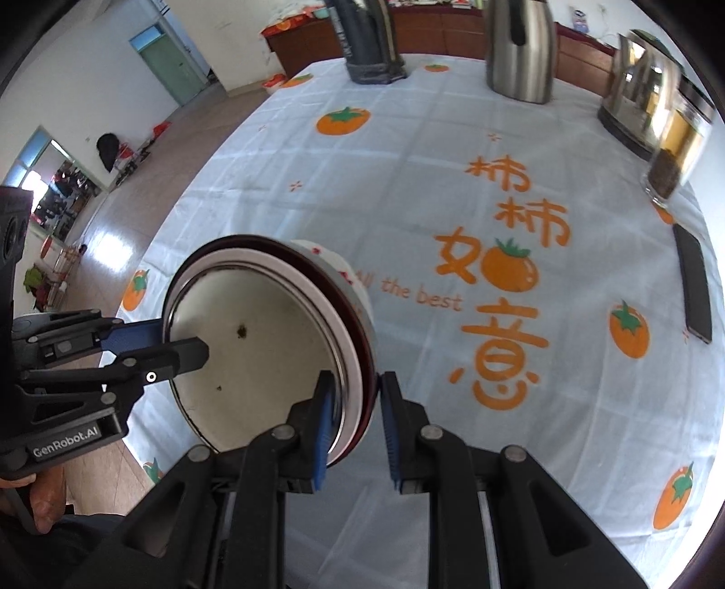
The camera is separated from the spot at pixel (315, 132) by 37.5cm.
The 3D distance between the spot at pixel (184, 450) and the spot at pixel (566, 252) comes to 45.7cm.
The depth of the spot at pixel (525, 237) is 22.7cm.
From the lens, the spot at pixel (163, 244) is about 38.7cm away.
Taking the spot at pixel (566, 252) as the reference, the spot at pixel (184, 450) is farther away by 3.2cm.
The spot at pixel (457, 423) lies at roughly 19.1cm from the camera.
